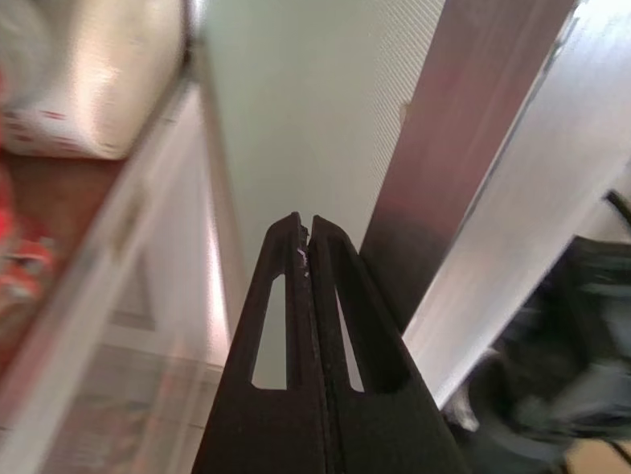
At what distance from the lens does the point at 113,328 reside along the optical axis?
20.89 inches

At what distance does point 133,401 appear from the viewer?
0.631 meters

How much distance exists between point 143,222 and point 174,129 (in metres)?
0.142

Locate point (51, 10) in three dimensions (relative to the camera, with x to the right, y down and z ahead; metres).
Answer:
(-0.218, -0.188, 0.421)

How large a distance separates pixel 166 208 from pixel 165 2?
0.242 metres

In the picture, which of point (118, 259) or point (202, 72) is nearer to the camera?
point (118, 259)

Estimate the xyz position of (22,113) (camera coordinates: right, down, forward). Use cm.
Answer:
(-25.4, -10.7, 43.5)

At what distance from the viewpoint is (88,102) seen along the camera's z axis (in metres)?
0.452

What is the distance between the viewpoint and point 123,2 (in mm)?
492

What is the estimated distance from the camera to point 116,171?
53.7cm

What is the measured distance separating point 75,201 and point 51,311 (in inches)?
4.70

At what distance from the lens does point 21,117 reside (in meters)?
0.439

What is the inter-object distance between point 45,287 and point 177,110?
0.326 m

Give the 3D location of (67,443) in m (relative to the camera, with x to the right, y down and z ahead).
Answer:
(-0.218, 0.182, 0.436)

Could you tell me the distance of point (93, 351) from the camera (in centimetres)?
47.8

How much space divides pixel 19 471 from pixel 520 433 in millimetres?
356

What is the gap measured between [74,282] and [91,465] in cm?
20.3

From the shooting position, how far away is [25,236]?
16.09 inches

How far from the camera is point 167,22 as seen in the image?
610mm
